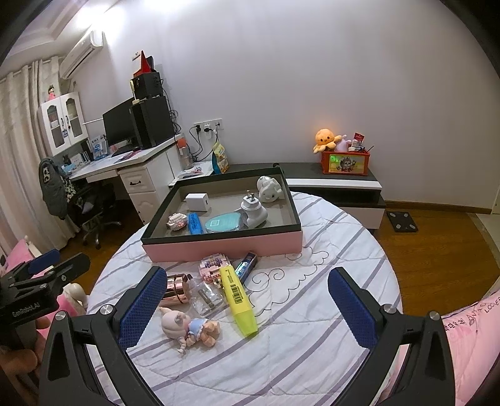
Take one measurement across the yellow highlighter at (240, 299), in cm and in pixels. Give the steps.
Actual size ≈ 2.7 cm
Endpoints: (228, 304), (248, 297)
Size in pixels = √((248 − 228)² + (304 − 297)²) = 21 px
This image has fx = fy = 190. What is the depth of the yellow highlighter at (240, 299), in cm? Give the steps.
Depth = focal length × actual size ÷ size in pixels = 190 × 2.7 ÷ 21 = 24.4 cm
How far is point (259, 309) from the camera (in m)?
0.241
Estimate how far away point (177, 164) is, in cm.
145.2
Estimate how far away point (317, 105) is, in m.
1.138
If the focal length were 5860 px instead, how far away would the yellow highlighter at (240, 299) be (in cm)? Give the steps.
Depth = focal length × actual size ÷ size in pixels = 5860 × 2.7 ÷ 21 = 753.4 cm
